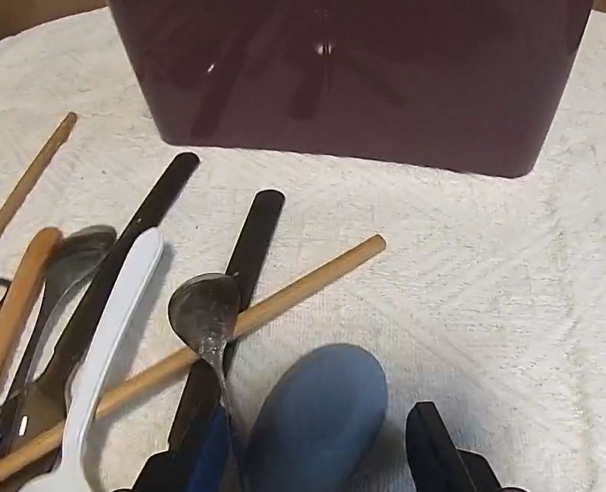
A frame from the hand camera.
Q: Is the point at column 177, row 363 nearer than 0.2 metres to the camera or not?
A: yes
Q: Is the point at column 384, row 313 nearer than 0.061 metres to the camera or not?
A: no
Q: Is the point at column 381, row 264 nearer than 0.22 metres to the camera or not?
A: yes
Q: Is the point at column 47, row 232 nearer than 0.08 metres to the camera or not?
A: no
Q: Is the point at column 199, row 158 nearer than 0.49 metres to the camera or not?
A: yes
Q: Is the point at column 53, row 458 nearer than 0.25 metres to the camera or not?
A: yes
